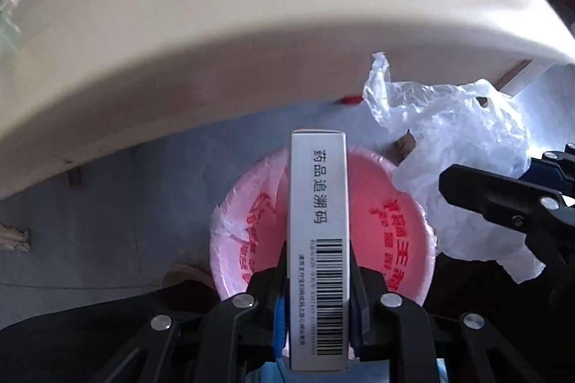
**Question:** At which pixel can you see a pink-lined trash bin, and how far away, in cm?
**Answer:** <398, 236>, 36.5 centimetres

**Question:** Point to a white medicine box, then give the depth in cm.
**Answer:** <318, 218>, 8.7 centimetres

